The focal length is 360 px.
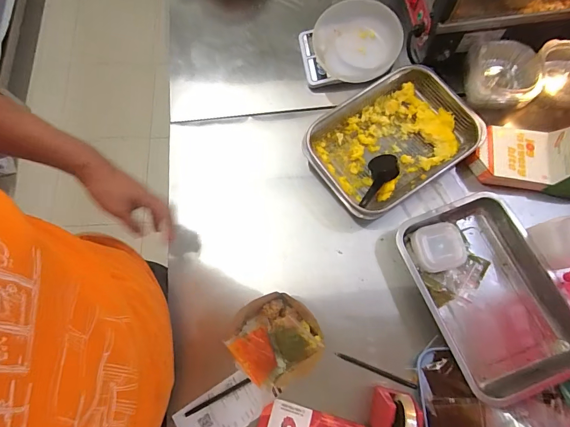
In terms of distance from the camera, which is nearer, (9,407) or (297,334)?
(9,407)

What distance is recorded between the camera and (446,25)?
651mm

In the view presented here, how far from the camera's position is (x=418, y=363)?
603 mm

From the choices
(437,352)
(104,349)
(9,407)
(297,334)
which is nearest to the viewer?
(9,407)

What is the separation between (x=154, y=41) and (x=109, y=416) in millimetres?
2240

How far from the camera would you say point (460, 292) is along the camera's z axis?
62.8 cm

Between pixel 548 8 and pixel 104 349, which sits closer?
pixel 104 349

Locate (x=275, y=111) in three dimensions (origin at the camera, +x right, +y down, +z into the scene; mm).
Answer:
(-21, -217, 761)

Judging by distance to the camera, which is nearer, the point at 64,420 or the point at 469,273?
the point at 64,420

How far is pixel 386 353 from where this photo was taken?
0.623 meters

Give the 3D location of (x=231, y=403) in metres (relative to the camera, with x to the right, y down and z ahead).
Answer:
(-0.089, 0.316, 0.594)

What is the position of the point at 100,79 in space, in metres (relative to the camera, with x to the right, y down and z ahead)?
(-1.113, -0.808, 2.154)

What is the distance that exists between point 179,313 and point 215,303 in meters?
0.082

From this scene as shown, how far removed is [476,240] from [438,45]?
0.381 m

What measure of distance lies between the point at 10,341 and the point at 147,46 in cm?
231.1

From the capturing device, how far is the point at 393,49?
0.707m

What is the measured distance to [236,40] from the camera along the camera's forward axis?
77.6 centimetres

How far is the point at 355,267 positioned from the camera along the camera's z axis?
2.143 ft

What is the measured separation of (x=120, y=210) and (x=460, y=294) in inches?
22.66

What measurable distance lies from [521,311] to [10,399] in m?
0.698

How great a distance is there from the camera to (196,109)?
80.0 centimetres

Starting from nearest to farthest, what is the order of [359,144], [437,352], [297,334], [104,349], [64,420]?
[64,420]
[104,349]
[297,334]
[437,352]
[359,144]

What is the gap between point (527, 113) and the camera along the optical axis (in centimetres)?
73.9
